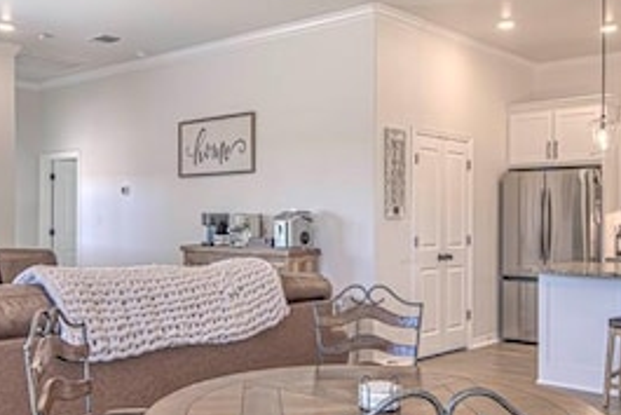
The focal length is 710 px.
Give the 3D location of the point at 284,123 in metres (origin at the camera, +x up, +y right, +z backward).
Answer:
(0.77, -0.24, -6.55)

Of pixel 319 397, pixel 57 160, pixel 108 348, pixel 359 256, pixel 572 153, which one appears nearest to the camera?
pixel 319 397

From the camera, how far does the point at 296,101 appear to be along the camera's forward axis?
6483 mm

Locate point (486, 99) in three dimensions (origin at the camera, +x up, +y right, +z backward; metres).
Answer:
(1.09, 1.80, -7.28)

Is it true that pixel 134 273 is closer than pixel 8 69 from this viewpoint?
Yes

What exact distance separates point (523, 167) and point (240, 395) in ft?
19.6

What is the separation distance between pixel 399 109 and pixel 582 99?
2045 millimetres

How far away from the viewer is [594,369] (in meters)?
5.09

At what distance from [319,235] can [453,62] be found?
84.9 inches

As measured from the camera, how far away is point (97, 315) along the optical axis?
2.57 metres

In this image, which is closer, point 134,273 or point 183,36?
point 134,273

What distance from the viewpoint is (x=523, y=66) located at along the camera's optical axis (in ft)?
25.9

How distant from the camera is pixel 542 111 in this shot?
23.9 ft

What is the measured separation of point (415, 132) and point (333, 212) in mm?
1015

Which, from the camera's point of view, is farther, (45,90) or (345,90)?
(45,90)

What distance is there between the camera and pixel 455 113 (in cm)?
683

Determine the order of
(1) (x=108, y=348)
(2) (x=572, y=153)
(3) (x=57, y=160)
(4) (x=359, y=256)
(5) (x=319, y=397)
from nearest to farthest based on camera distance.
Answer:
(5) (x=319, y=397), (1) (x=108, y=348), (4) (x=359, y=256), (2) (x=572, y=153), (3) (x=57, y=160)

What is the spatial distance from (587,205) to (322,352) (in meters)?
4.56

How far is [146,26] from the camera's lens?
21.8 ft

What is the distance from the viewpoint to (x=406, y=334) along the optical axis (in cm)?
598

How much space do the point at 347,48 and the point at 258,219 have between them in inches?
69.2

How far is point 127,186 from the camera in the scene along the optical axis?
320 inches

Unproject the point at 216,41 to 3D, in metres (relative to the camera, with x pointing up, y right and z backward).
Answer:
(1.65, -0.94, -7.13)
